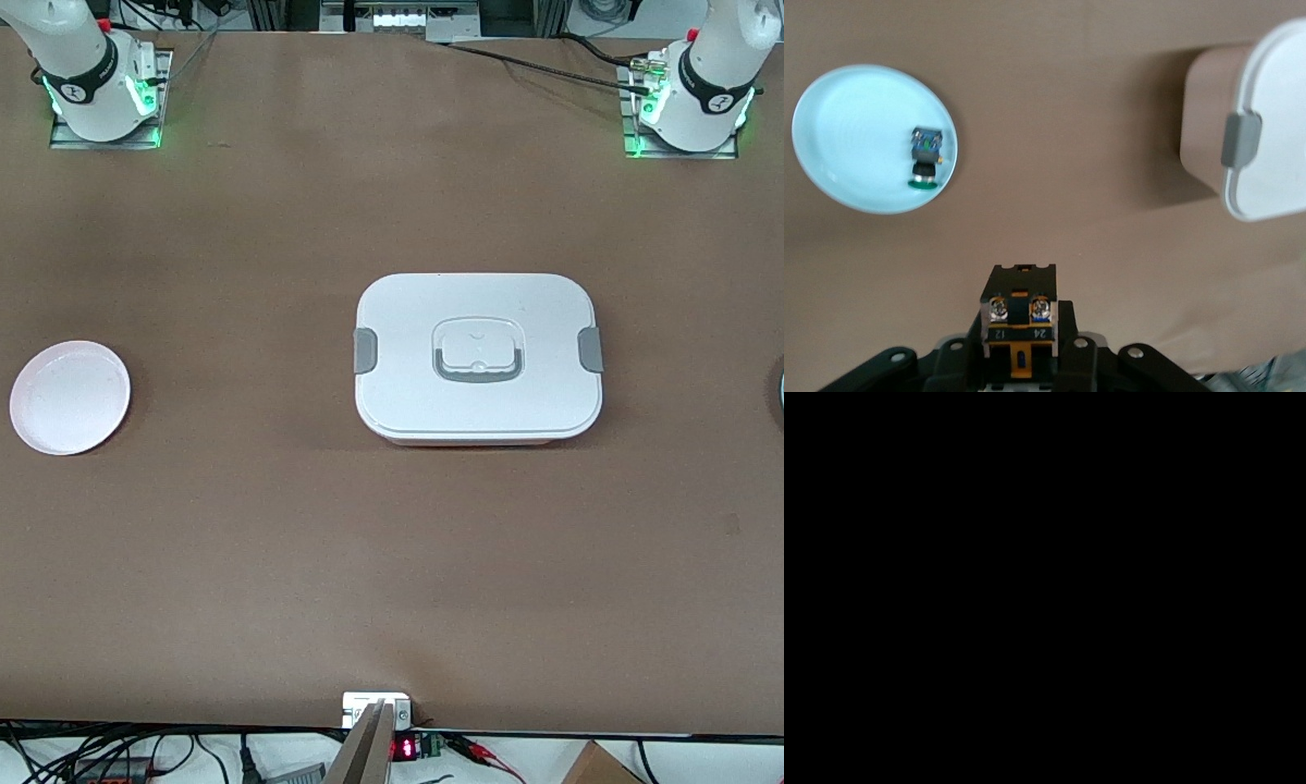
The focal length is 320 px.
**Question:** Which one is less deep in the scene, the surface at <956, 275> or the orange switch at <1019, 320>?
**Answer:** The orange switch at <1019, 320>, I think.

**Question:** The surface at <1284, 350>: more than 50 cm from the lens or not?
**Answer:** Yes.

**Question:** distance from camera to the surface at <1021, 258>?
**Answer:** Looks like 53.0 cm.

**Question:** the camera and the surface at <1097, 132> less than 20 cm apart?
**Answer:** No.

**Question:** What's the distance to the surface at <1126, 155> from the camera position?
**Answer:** 50.1 cm.

